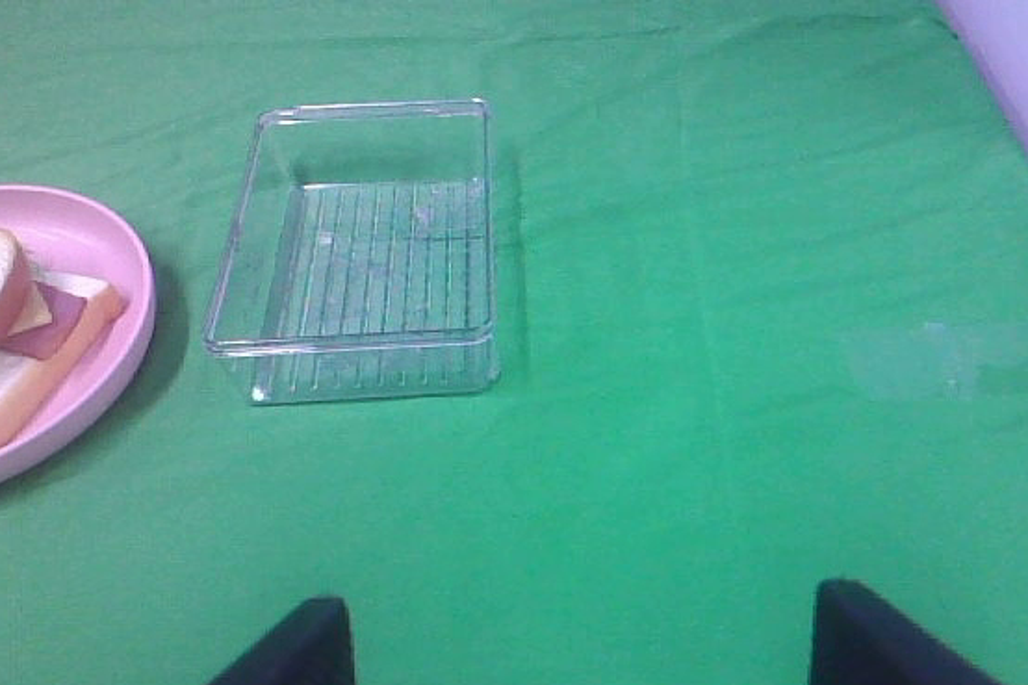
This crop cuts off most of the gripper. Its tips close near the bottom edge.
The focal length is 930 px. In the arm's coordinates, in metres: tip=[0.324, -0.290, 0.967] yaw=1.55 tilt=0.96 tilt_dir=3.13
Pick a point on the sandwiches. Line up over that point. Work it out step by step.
Sandwiches: at (25, 333)
Where the gripper would land: below the image
Gap right in the image ≈ -0.259 m
Gap up in the image ≈ 0.247 m
Image right, in the arm's axes = (cos(yaw), sin(yaw)) = (cos(1.55), sin(1.55)) = (0.021, 1.000)
Image up, in the arm's axes = (-sin(yaw), cos(yaw)) = (-1.000, 0.021)
Move = gap right × image right + gap up × image up = -0.259 × (0.021, 1.000) + 0.247 × (-1.000, 0.021) = (-0.252, -0.254) m
Goal = tip + move = (0.324, -0.290) + (-0.252, -0.254) = (0.072, -0.544) m
Distance to move = √((-0.252)² + (-0.254)²) = 0.358 m
Already lined up (within 0.02 m)? 0.358 ≥ 0.02, so no
